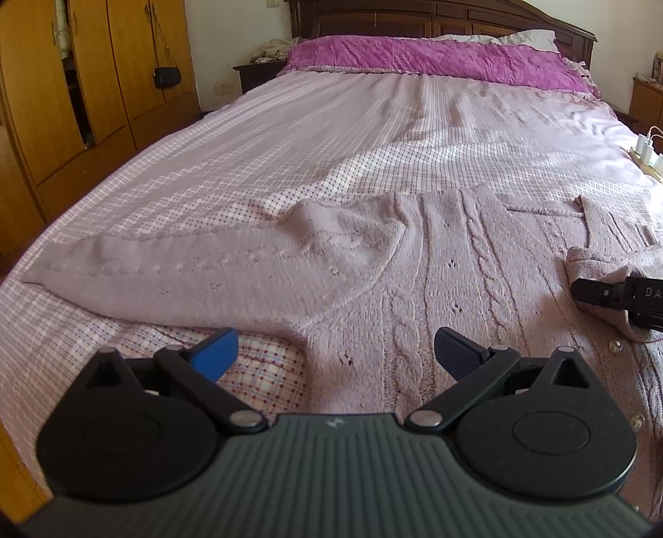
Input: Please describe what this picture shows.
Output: The picture shows a pale pink knitted cardigan laid out on a bed with checked bedding, with a wooden wardrobe to the left and a dark gripper in the foreground.
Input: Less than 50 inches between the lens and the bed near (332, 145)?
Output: yes
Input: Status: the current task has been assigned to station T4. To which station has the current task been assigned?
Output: The current task has been assigned to station T4.
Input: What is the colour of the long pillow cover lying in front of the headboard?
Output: The long pillow cover is bright purple-magenta.
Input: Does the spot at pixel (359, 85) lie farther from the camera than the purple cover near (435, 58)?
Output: no
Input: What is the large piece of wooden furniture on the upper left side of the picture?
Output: It is a wardrobe.
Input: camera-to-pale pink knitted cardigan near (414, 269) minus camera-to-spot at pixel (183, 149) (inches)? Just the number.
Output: -11.3
